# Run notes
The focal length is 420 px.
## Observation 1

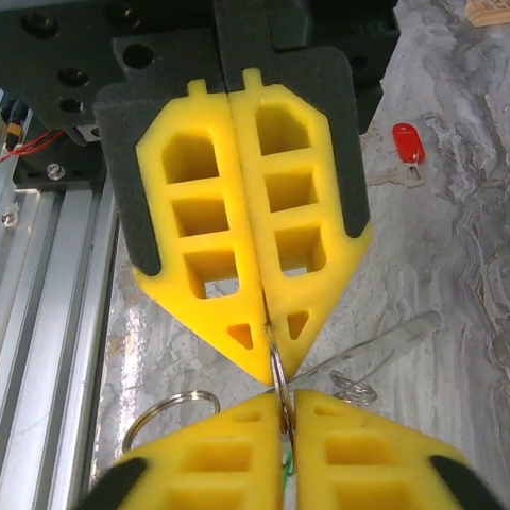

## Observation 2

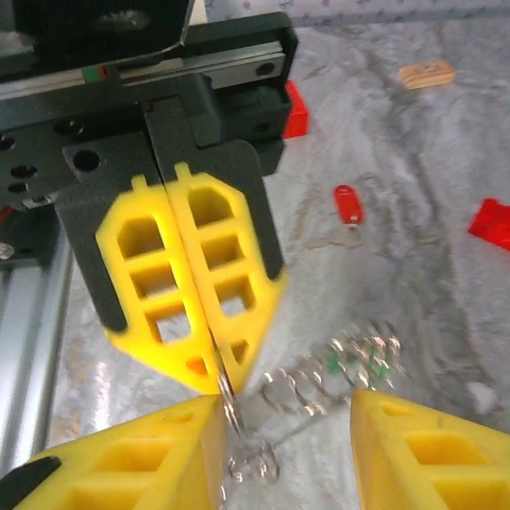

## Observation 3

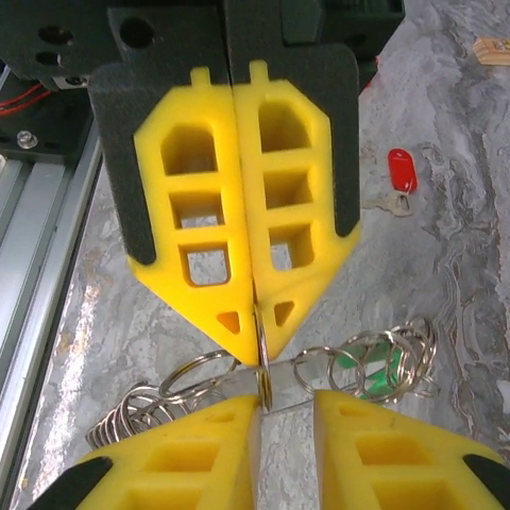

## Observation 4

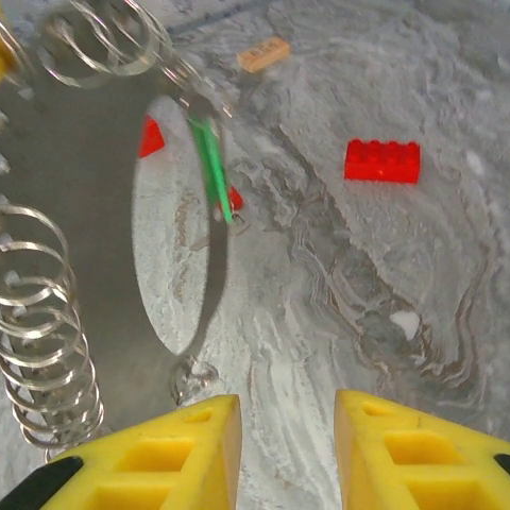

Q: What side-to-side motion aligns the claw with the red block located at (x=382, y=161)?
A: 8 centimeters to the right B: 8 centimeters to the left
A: A
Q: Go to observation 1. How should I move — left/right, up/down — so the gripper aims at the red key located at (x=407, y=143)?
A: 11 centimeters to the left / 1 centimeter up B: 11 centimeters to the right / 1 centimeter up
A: B
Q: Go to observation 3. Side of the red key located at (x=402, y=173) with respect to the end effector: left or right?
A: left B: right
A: B
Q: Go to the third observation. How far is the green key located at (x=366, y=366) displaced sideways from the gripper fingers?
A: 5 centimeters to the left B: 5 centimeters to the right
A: B
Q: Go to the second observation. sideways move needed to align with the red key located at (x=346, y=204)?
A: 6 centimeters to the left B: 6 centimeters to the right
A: B
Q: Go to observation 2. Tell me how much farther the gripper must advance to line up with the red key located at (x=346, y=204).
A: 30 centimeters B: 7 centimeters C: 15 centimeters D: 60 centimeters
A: A
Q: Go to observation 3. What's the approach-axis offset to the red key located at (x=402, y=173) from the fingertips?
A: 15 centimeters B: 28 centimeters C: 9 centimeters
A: B
